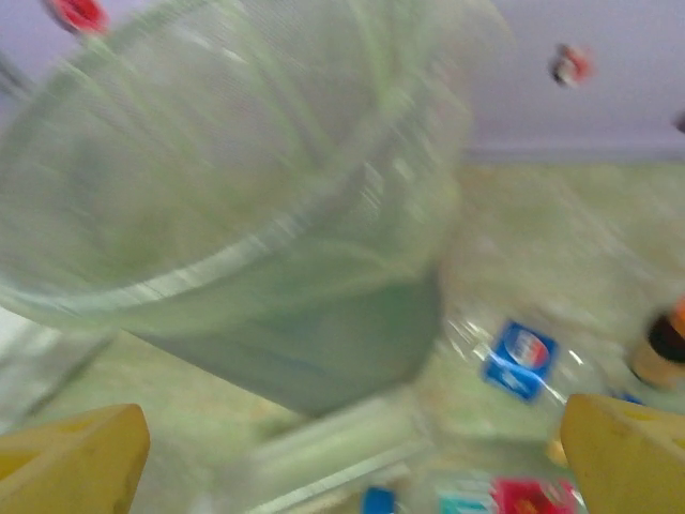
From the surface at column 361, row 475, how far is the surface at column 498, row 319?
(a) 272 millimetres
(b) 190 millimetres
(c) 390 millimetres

b

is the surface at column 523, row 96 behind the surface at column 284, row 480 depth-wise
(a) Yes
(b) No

a

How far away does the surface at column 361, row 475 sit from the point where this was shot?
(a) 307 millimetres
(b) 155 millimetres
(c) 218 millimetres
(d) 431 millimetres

a

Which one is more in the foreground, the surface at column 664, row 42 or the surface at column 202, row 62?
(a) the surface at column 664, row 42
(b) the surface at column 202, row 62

b

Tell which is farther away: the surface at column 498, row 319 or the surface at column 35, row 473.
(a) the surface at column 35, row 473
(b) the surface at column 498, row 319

b

